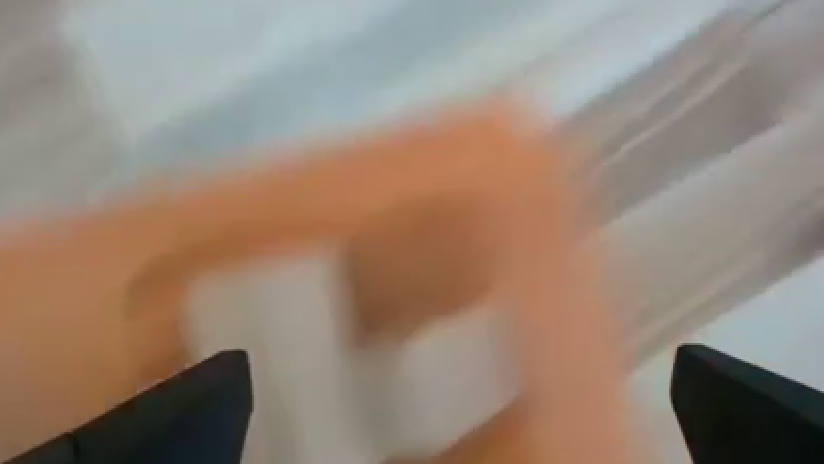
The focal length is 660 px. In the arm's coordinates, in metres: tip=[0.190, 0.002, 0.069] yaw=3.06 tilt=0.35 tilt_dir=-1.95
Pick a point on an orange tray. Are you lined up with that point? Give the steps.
Orange tray: at (559, 299)
Going straight down, the gripper lands at: (405, 324)
Error right in the image: about 0.049 m
Error up in the image: about 0.007 m
Image right, in the arm's axes = (cos(yaw), sin(yaw)) = (cos(3.06), sin(3.06)) = (-0.997, 0.082)
Image up, in the arm's axes = (-sin(yaw), cos(yaw)) = (-0.082, -0.997)
Move = error right * image right + error up * image up = 0.049 * (-0.997, 0.082) + 0.007 * (-0.082, -0.997) = (-0.049, -0.003) m
New position = tip + move = (0.190, 0.002) + (-0.049, -0.003) = (0.141, -0.001) m
Distance to move = sqrt((-0.049)^2 + (-0.003)^2) = 0.049 m
Lined up (within 0.02 m)? 0.049 >= 0.02, so no
